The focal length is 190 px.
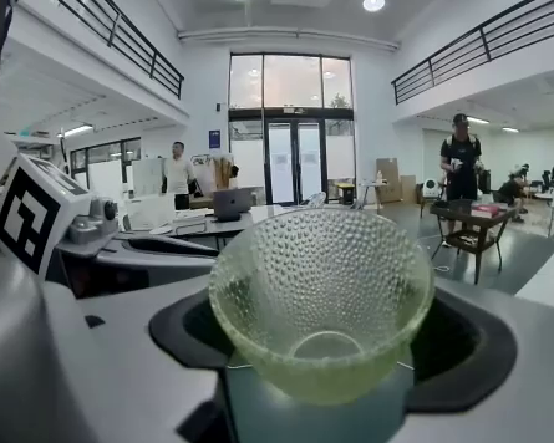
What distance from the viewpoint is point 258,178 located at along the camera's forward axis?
12320mm

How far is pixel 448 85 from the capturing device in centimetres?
502.0

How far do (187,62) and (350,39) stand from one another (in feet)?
36.129

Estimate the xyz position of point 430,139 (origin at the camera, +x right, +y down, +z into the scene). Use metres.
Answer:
(11.390, -5.885, 10.125)

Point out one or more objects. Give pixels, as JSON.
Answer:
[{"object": "cup", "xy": [320, 293]}]

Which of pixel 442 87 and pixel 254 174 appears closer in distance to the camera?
pixel 442 87

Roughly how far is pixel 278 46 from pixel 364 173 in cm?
1049.2

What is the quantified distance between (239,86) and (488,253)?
1514.6 centimetres

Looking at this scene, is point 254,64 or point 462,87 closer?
point 462,87

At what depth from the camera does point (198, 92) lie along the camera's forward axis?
1003.2 centimetres

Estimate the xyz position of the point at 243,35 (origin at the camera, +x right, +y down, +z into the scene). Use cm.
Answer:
(-283.8, -1125.1, 842.9)

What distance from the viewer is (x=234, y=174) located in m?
10.398

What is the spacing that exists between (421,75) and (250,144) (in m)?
11.729

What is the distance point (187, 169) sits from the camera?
27.644 ft

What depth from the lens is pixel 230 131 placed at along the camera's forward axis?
11.469 metres

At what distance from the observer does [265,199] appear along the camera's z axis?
12.703m

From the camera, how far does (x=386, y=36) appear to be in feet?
24.628
